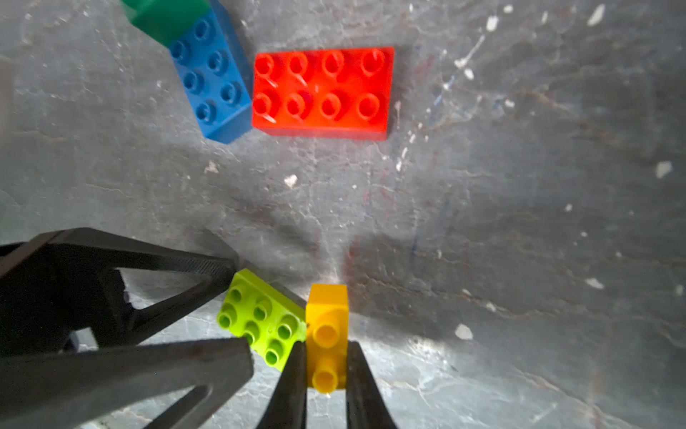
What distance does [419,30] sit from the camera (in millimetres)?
108

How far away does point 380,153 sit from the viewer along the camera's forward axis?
11.6cm

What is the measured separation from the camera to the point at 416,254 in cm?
11.5

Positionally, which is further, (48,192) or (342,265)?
(48,192)

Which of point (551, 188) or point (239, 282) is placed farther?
point (239, 282)

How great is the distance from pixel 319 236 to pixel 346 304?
0.150 feet

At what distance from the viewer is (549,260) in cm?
10.2

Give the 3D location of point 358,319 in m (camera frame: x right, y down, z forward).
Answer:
(0.014, 0.050, 0.124)

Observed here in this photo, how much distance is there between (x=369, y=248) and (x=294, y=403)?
0.070 metres

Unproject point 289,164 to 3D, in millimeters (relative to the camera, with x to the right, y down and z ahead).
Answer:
(-22, -25, 128)

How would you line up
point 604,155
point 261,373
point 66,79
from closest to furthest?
point 604,155
point 261,373
point 66,79

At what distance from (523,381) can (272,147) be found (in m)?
0.158

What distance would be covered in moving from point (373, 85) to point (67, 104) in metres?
0.214

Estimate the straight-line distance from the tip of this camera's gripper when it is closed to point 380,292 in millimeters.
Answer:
38

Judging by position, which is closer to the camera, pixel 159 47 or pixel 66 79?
pixel 159 47

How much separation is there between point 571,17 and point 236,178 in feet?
0.536

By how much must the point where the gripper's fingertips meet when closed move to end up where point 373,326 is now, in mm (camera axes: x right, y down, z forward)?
(21, 2, 27)

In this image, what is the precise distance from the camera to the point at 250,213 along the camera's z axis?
0.446ft

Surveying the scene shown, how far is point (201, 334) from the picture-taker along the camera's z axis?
0.151m

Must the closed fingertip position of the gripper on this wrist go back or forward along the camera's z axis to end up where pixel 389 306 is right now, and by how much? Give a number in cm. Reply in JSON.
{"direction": "forward", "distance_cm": 2.5}

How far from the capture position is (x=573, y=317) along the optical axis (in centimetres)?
10.1

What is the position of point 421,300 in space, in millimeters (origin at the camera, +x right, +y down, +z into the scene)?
(44, 39, 116)

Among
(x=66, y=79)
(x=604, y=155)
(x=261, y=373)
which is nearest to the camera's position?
(x=604, y=155)

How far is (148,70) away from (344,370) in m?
0.189

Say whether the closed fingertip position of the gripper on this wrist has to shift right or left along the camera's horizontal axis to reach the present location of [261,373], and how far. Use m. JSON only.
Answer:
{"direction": "left", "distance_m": 0.042}

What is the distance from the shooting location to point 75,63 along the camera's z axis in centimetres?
16.3

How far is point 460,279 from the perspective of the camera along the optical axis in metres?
0.111
